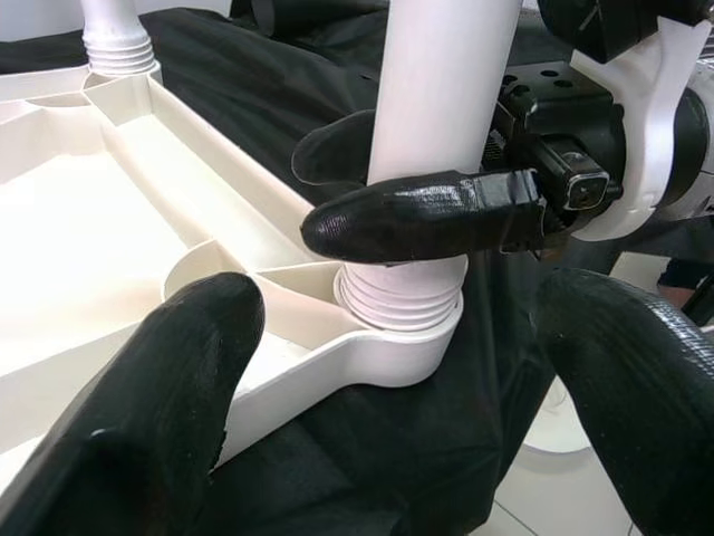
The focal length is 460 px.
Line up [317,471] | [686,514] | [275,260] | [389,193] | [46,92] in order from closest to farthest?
[686,514]
[389,193]
[317,471]
[275,260]
[46,92]

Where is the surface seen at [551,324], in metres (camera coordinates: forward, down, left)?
(0.091, 0.012, -0.039)

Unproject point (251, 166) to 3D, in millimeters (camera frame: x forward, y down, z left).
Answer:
(260, -57, 62)

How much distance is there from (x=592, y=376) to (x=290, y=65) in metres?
0.433

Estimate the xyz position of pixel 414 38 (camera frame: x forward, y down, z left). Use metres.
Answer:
(0.123, -0.062, -0.015)

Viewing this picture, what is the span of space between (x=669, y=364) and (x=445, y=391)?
5.35 inches

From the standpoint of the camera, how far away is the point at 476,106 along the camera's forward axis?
0.434 feet

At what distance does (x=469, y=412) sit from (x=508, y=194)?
10.4 cm

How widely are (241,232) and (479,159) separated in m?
0.142

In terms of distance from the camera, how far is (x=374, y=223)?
0.396 feet

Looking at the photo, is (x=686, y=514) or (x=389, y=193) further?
(x=389, y=193)

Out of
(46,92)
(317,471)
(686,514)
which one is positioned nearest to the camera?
(686,514)

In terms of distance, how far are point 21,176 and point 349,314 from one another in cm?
23.7

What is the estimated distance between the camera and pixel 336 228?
124mm

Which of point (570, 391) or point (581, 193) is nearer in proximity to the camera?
point (570, 391)

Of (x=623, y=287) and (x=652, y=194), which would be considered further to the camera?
(x=652, y=194)

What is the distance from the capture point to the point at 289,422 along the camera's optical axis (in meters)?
0.179

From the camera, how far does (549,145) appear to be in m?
0.127

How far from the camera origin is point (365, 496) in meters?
0.164

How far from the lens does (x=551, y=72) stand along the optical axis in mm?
140

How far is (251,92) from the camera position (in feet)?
1.319

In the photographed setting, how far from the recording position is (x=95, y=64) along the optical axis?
0.349 m
